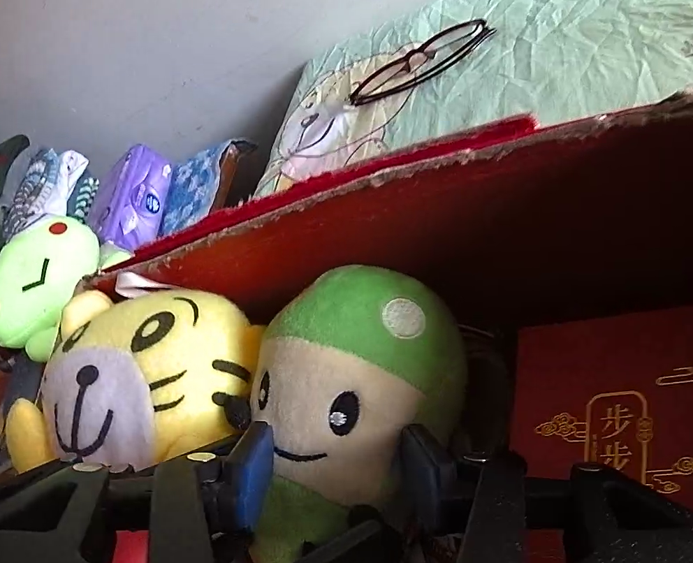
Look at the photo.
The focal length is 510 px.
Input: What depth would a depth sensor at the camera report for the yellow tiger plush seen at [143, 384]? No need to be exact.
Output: Its depth is about 180 mm.
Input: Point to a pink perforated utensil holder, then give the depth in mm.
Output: I'd need a view that shows the pink perforated utensil holder, and this one doesn't.
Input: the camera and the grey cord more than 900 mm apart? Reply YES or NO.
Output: I'd need a view that shows the grey cord, and this one doesn't.
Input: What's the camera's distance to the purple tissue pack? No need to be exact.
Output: I'd say 546 mm.
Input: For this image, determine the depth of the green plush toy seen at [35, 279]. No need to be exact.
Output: About 405 mm.
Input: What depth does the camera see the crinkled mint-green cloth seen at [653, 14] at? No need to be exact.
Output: The depth is 290 mm.
